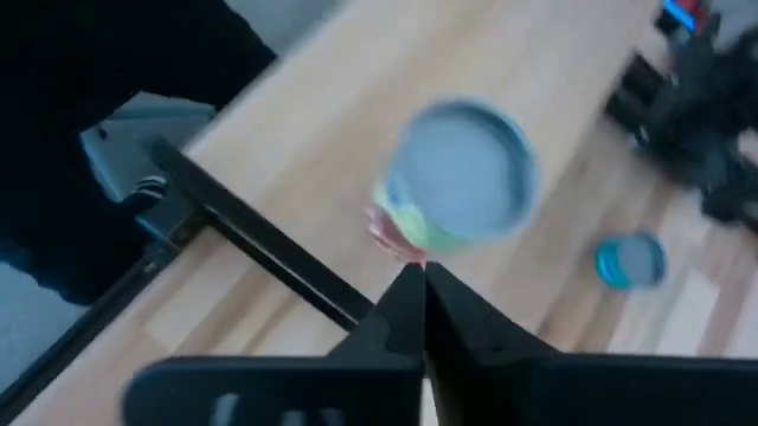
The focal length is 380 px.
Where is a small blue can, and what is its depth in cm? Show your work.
Pixel: (630, 253)
Opposite edges: (628, 234), (633, 286)
Size in the image = sqrt((633 - 628)^2 + (286 - 234)^2) = 52 px
Actual size ≈ 5.3 cm
Depth = focal length * actual size / size in the image = 380 * 5.3 / 52 = 38.7 cm
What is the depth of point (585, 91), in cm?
27.1
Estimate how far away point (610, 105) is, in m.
0.458
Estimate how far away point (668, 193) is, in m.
0.457
